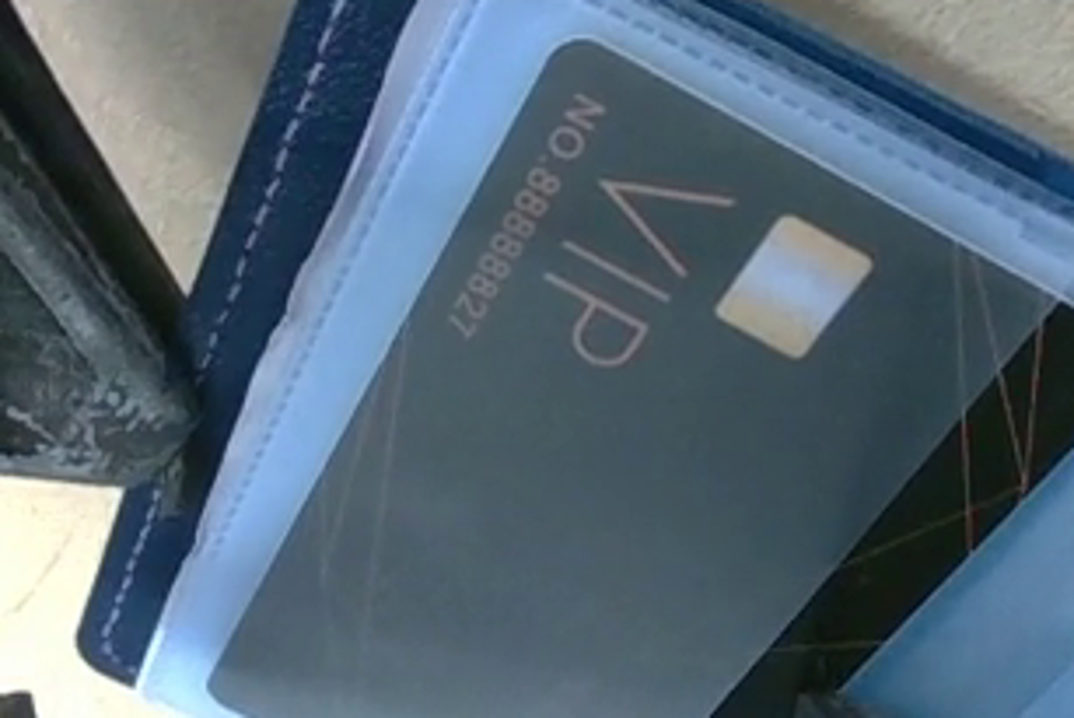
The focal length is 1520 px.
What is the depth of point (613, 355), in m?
0.130
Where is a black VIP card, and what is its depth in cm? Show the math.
Position in the image: (701, 344)
Opposite edges: (387, 358), (812, 594)
Apparent size = sqrt((812 - 387)^2 + (594 - 358)^2) = 486 px
True size ≈ 4.4 cm
Distance = focal length * true size / apparent size = 1520 * 4.4 / 486 = 13.8 cm
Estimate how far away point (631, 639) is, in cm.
14.7
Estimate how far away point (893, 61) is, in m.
0.132
